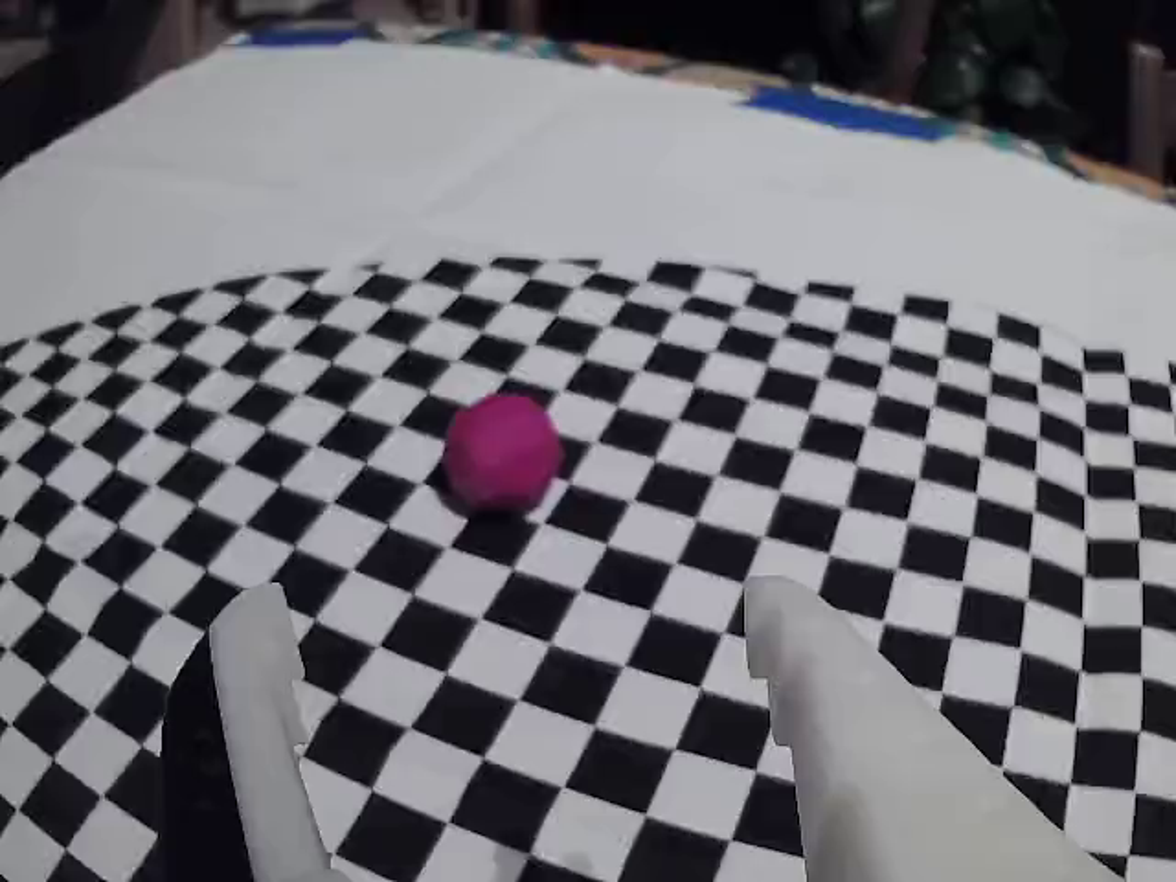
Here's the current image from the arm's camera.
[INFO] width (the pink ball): 0.03 metres.
